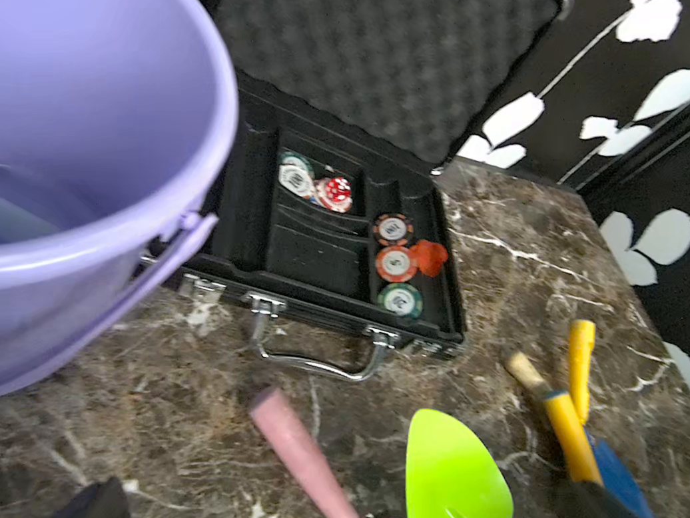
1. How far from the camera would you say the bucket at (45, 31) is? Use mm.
241
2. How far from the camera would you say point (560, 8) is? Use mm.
421
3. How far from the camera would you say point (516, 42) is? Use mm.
443
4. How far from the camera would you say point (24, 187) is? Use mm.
301
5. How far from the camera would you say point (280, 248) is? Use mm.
395
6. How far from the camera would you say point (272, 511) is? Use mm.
296
